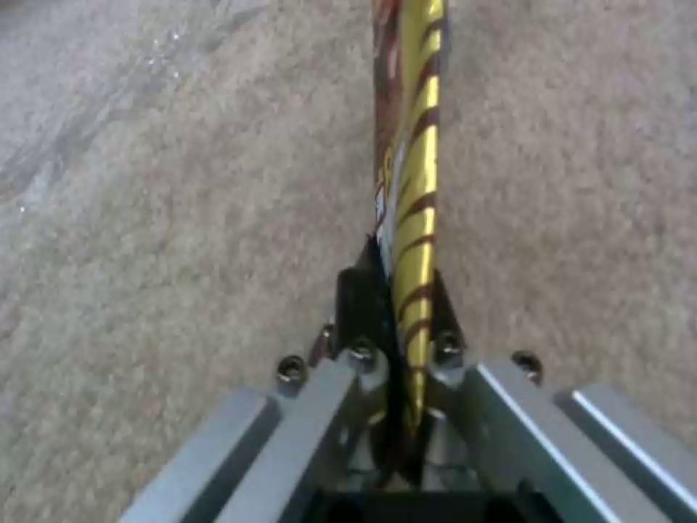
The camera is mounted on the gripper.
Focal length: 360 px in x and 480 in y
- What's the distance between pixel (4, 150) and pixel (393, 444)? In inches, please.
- 9.7 inches.
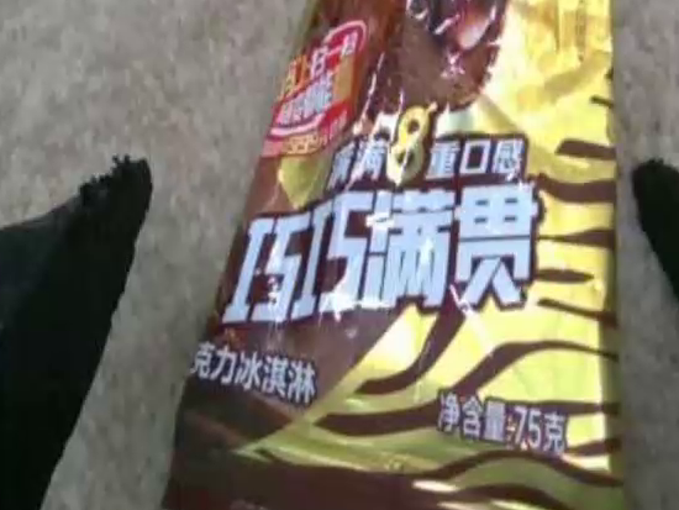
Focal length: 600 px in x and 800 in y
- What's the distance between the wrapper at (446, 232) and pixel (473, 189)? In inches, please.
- 0.3 inches.
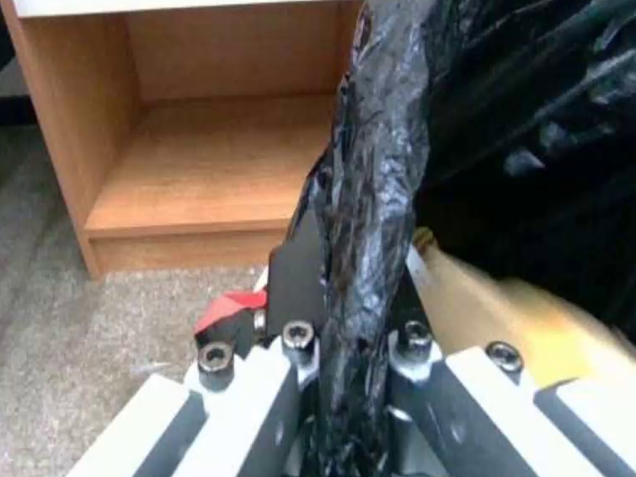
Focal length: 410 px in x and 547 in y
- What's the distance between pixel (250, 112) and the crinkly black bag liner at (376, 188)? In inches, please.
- 26.8 inches.
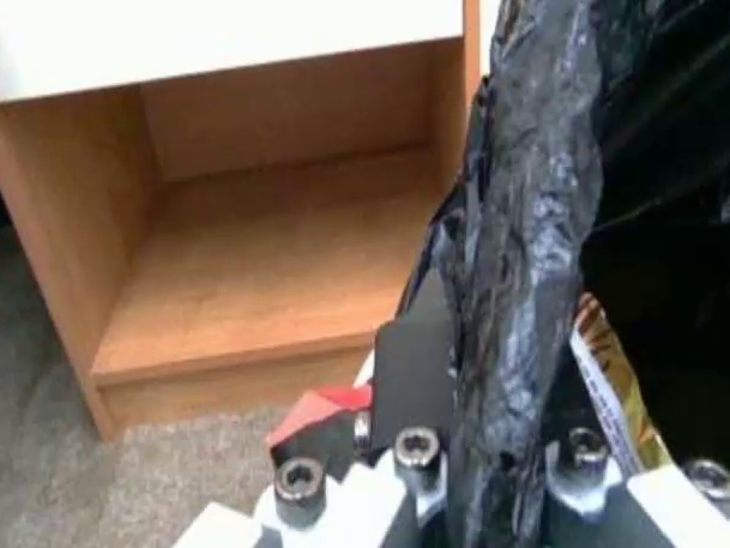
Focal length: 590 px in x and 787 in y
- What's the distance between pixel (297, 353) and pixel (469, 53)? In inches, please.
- 10.7 inches.
